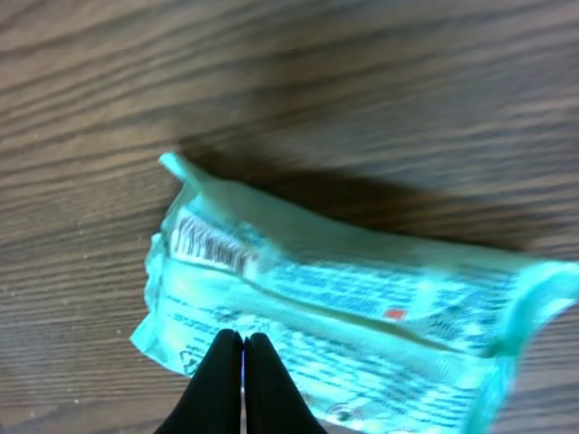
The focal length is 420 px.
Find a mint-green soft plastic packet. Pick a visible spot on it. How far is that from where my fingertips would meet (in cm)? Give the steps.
Where the fingertips would meet: pixel (245, 353), depth ≈ 9.5 cm
Mint-green soft plastic packet: pixel (399, 317), depth ≈ 13.0 cm
Ahead = object depth − fingertip depth = 13.0 − 9.5 = 3.5 cm
Right of the fingertips ≈ 4.7 cm
Down from the fingertips ≈ 0.2 cm
Straight-line distance = √(ahead² + right² + down²) = √(3.5² + 4.7² + 0.2²) = 5.9 cm
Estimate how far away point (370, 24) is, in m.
0.120
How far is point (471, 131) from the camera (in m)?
0.125
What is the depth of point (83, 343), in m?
0.190
